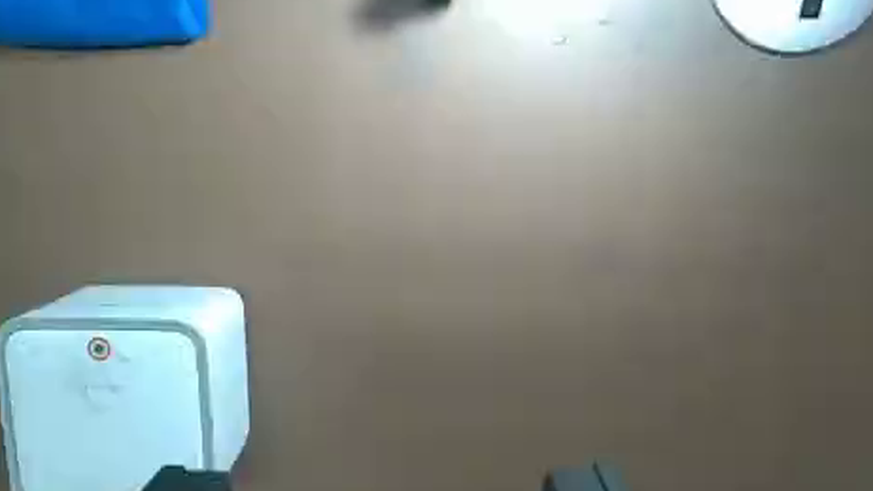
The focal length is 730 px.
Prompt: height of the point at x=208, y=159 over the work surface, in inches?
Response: Roughly 0.0in

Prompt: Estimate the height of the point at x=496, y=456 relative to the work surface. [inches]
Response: Roughly 0.0in

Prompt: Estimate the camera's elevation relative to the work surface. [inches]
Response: Roughly 23.1in

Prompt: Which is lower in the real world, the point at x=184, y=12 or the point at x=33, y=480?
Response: The point at x=184, y=12

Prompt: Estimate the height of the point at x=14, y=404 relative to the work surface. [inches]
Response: Roughly 4.7in

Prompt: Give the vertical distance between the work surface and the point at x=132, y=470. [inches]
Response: Roughly 4.8in

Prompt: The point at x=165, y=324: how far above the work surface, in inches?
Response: Roughly 4.6in

